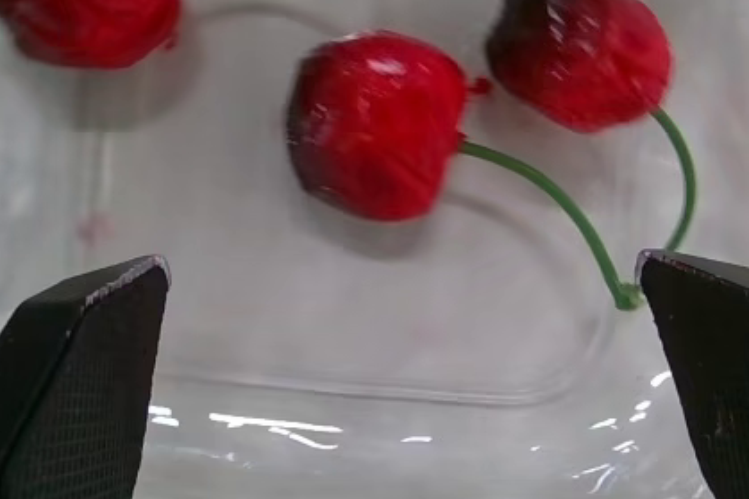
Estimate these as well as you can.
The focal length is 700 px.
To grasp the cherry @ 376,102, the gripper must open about 3.0 cm.
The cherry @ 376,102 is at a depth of 11.1 cm.
